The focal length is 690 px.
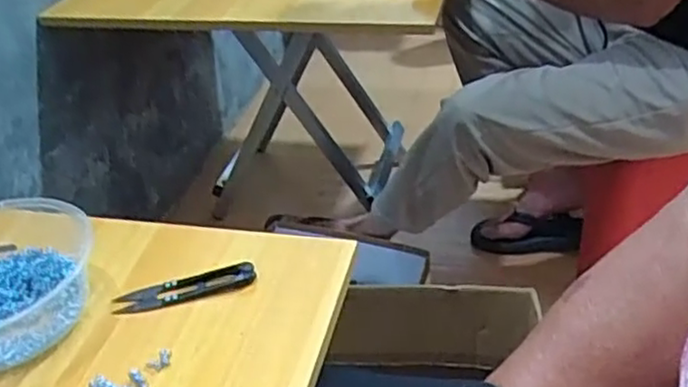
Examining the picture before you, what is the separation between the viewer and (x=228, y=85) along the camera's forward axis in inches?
61.89

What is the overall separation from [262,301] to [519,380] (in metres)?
0.216

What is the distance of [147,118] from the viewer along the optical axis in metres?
1.286

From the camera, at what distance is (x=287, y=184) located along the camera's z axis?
1378mm

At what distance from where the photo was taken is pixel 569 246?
123.9 centimetres

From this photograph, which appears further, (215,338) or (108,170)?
(108,170)

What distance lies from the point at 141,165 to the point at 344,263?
2.787 ft

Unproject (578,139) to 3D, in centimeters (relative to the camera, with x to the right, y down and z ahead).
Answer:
(31.2, -7.2, 91.6)

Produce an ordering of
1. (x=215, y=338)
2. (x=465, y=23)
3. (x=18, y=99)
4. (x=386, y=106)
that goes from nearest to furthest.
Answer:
(x=215, y=338), (x=18, y=99), (x=465, y=23), (x=386, y=106)

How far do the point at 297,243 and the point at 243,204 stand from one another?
81.3cm

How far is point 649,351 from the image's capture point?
1.031 feet

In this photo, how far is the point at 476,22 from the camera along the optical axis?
43.95 inches

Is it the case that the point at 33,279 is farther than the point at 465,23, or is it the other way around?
the point at 465,23

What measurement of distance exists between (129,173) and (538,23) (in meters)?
0.733

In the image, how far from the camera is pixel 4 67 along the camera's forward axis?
0.914 m

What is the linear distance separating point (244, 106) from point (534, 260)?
0.786 metres

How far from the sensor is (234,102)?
1.615m

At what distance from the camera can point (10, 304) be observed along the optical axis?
0.492 metres

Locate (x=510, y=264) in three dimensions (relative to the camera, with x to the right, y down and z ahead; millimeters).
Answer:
(296, 127, 1230)

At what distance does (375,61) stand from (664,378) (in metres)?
1.528

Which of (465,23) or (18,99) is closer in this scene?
(18,99)

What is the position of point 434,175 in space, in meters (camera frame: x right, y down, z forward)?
(0.127, -0.025, 0.960)

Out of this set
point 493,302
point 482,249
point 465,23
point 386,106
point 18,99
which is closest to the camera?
point 493,302
